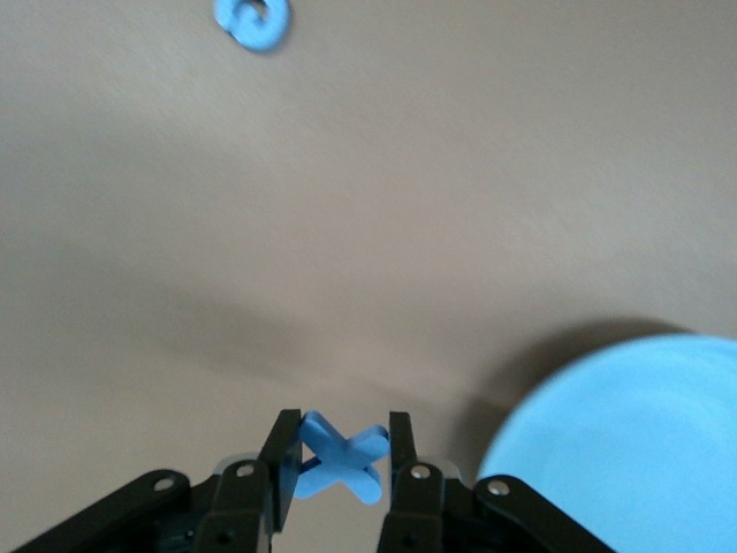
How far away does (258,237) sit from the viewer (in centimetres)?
23.1

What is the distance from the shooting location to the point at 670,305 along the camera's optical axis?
23.7 centimetres

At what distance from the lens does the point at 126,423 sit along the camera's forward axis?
251mm

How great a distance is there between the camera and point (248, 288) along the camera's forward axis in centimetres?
23.6

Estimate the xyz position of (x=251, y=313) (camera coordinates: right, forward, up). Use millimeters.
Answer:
(-64, 239, -17)

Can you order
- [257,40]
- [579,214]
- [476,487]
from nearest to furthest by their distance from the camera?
[476,487] < [257,40] < [579,214]

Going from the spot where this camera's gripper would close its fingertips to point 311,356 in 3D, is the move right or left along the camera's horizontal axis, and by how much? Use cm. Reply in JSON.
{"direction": "left", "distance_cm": 2.3}

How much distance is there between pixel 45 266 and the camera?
0.771 ft

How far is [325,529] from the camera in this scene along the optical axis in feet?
0.862

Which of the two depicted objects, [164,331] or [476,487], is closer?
[476,487]

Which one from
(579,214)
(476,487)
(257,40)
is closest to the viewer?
(476,487)

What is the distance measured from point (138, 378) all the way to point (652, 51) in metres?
0.314

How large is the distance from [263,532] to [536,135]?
8.20 inches

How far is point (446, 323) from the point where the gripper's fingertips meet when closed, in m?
0.099

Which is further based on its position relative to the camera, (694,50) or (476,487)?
(694,50)

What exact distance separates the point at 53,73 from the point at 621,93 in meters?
0.279

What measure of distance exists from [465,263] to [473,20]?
0.117 meters

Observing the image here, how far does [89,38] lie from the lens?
0.703ft

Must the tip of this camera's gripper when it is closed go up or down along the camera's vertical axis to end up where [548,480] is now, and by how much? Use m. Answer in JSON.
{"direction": "down", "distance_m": 0.051}

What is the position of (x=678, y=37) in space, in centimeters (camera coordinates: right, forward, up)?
(14.7, 21.3, 11.7)

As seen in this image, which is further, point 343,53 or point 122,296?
point 122,296

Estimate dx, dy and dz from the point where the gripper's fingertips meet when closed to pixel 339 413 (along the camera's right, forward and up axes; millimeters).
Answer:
(-8, 85, -11)

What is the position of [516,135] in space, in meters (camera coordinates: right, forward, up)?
(0.072, 0.221, 0.073)

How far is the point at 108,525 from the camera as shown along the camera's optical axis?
9.4 centimetres

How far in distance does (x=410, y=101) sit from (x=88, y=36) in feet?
0.523

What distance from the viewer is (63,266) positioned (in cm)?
23.5

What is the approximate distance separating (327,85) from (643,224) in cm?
17.5
